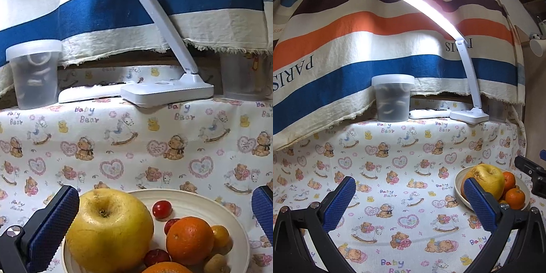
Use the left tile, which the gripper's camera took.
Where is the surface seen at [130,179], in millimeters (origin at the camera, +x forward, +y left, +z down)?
(310, 10, 65)

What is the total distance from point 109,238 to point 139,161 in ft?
0.518

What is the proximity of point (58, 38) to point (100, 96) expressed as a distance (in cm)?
13.9

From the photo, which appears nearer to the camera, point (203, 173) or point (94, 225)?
point (94, 225)

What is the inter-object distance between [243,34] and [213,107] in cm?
10.9

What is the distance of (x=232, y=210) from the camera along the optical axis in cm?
26.6

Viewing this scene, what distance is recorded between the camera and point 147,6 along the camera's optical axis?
254 mm

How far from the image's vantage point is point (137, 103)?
10.42 inches

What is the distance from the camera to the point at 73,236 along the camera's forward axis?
0.160 meters

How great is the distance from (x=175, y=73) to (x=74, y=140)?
0.716 ft

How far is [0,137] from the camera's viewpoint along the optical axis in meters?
0.312

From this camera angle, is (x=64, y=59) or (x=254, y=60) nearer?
(x=254, y=60)

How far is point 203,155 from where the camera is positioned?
0.291 metres

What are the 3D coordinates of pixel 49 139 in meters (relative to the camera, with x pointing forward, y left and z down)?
(0.303, 0.137, 0.007)

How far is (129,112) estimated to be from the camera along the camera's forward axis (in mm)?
282

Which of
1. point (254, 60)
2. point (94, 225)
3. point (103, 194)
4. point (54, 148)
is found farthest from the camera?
point (54, 148)

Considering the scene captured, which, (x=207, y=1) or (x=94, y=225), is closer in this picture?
(x=94, y=225)

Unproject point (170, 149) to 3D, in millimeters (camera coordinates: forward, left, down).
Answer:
(293, -49, 19)

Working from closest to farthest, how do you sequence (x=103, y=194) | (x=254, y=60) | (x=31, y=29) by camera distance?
(x=103, y=194), (x=254, y=60), (x=31, y=29)

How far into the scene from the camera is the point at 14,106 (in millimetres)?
351

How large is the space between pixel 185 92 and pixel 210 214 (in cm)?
16.7

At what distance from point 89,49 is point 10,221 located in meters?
0.295

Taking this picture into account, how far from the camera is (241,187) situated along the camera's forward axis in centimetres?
26.7
